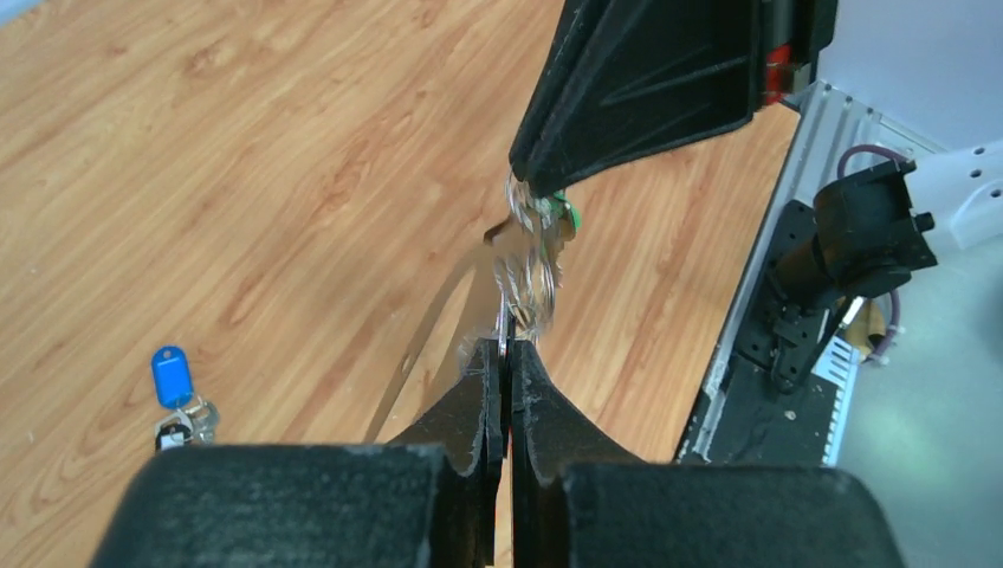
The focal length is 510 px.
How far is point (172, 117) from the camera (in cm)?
45.5
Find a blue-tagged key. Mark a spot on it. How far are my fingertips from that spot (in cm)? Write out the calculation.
Where the fingertips would meet: pixel (505, 348), depth ≈ 14.9 cm
Blue-tagged key: pixel (172, 375), depth ≈ 36.7 cm
Forward = object depth − fingertip depth = 36.7 − 14.9 = 21.8 cm
Right of the fingertips ≈ -24.4 cm
Down from the fingertips ≈ 4.6 cm
Distance = √(forward² + right² + down²) = √(21.8² + (-24.4)² + 4.6²) = 33.0 cm
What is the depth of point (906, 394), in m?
0.483
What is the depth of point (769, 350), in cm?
46.8
